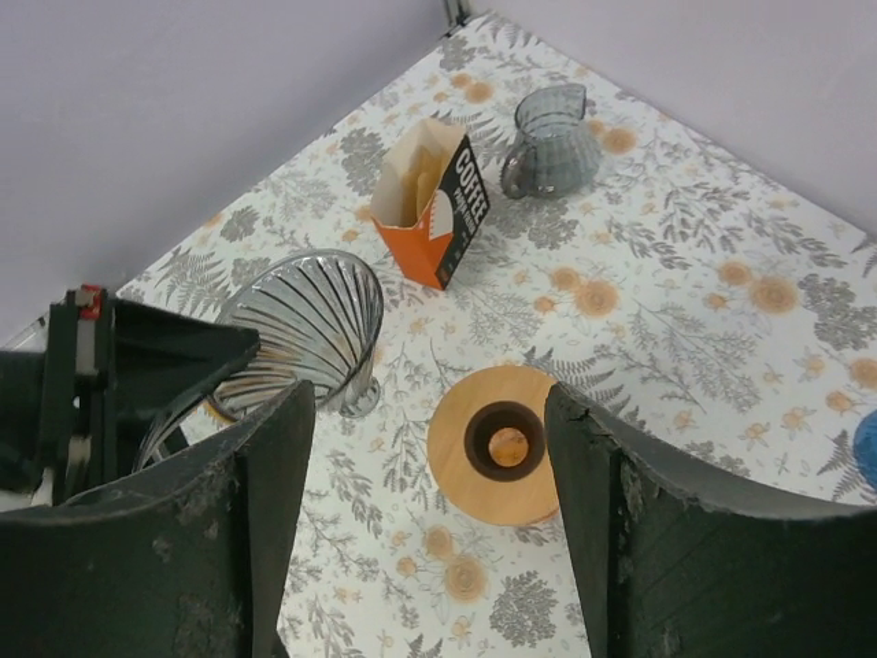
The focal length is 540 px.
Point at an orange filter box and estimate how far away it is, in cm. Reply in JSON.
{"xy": [430, 204], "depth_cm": 54.0}
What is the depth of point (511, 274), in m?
0.620
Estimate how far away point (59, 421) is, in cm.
20.6
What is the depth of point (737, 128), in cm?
59.3
